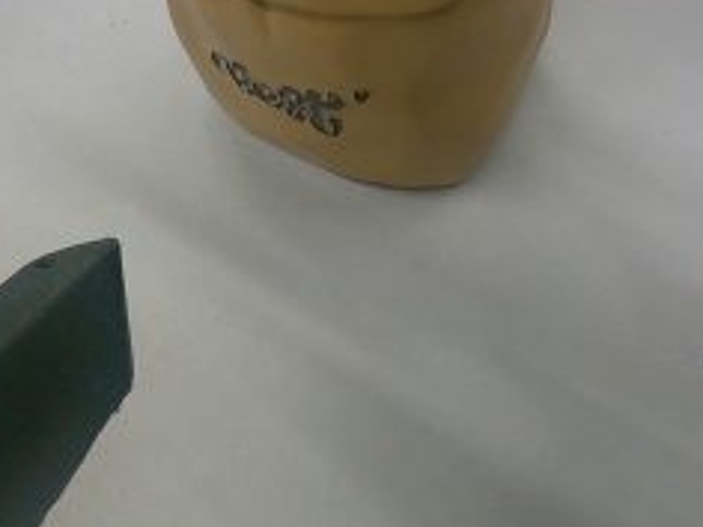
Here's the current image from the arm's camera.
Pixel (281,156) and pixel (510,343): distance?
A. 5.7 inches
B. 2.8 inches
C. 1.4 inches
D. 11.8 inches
B. 2.8 inches

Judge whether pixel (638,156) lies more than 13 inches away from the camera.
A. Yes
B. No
B. No

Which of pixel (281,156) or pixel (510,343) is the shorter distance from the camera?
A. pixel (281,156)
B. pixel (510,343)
B. pixel (510,343)

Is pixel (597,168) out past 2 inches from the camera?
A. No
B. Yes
B. Yes

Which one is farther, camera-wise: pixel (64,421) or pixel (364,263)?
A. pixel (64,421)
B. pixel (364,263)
B. pixel (364,263)

